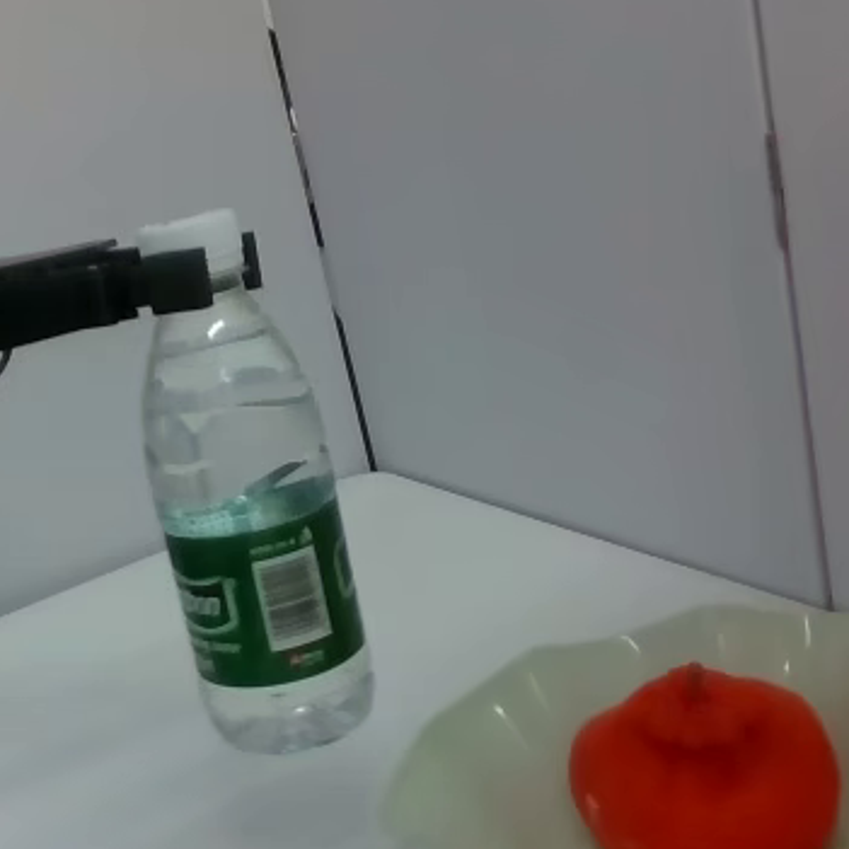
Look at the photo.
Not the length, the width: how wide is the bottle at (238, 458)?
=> 59 millimeters.
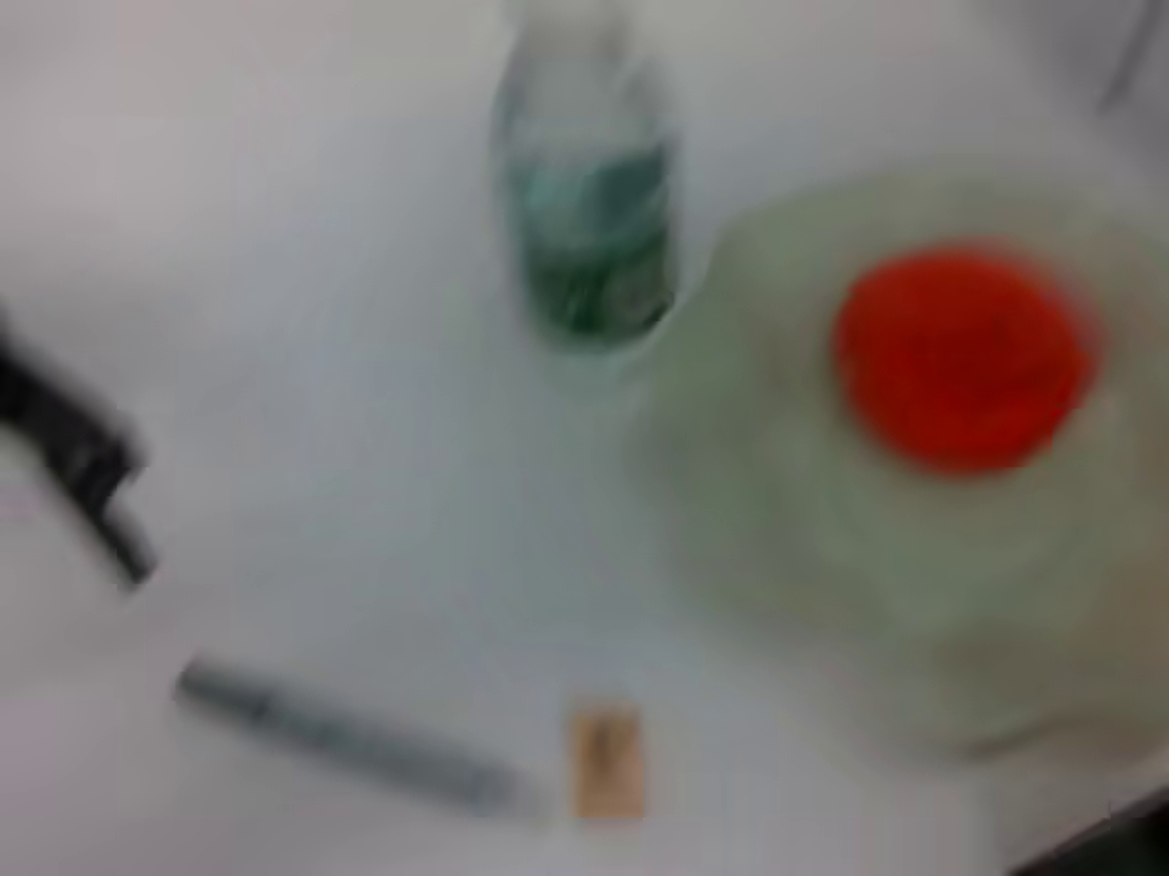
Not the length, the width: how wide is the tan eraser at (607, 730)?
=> 23 millimeters.
